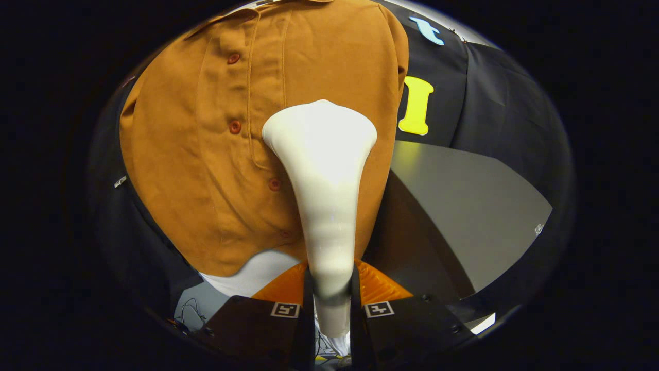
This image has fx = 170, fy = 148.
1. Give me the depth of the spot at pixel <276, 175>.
167 millimetres.
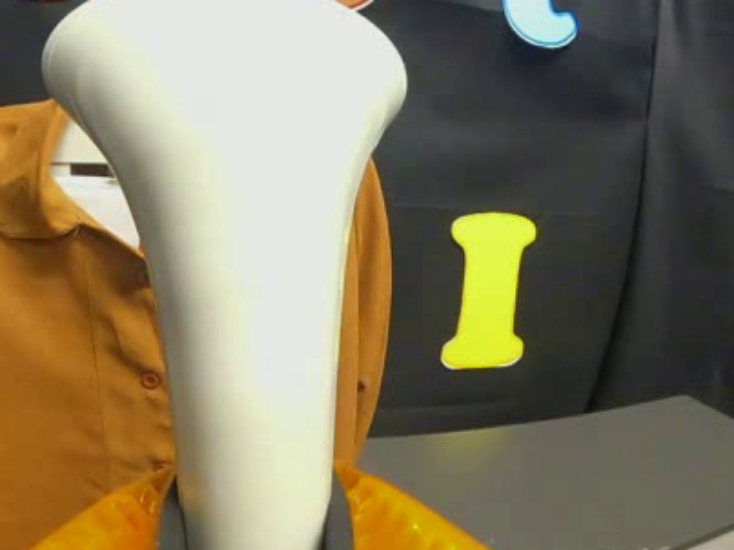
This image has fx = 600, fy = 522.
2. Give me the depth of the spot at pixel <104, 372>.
444 millimetres.
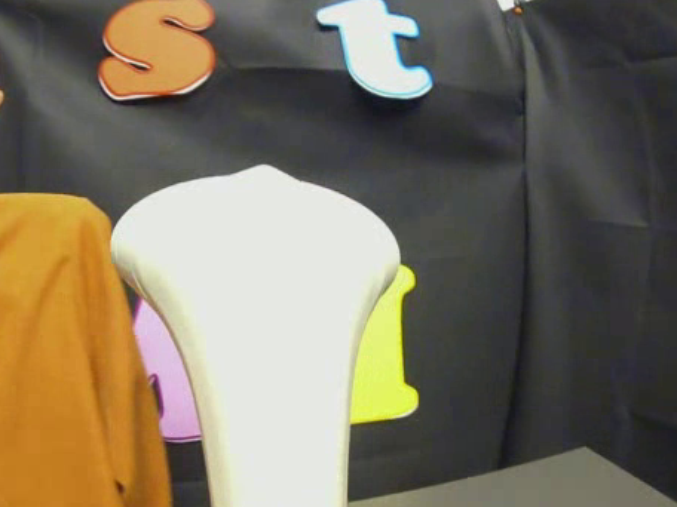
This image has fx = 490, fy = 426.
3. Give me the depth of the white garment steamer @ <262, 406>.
105 millimetres.
